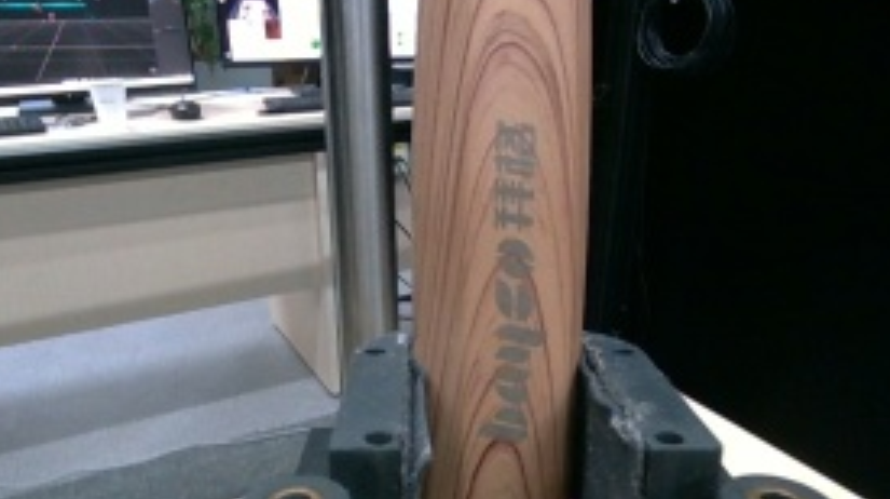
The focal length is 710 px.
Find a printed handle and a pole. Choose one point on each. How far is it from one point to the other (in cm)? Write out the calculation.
Printed handle: pixel (503, 277), depth ~ 9.1 cm
Pole: pixel (357, 147), depth ~ 18.9 cm
Difference across the image ~ 5.3 cm
Depth difference = 18.9 - 9.1 = 9.8 cm
Total distance = sqrt(difference across the image**2 + depth difference**2) = sqrt(5.3**2 + 9.8**2) = 11.1 cm
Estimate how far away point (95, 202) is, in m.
1.516
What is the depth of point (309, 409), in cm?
200.4
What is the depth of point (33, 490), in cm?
165.8
